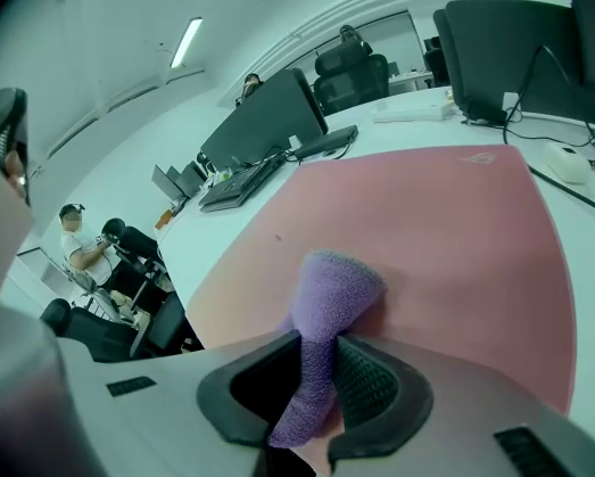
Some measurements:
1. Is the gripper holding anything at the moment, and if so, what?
Yes, it is holding a fuzzy purple cloth between its black jaws.
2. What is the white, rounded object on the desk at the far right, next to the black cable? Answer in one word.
Mouse
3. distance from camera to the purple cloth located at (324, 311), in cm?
9.5 cm
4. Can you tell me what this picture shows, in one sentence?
A gripper works over a pink mat on a white desk in an office with monitors, keyboards, black chairs and a person seated in the background.
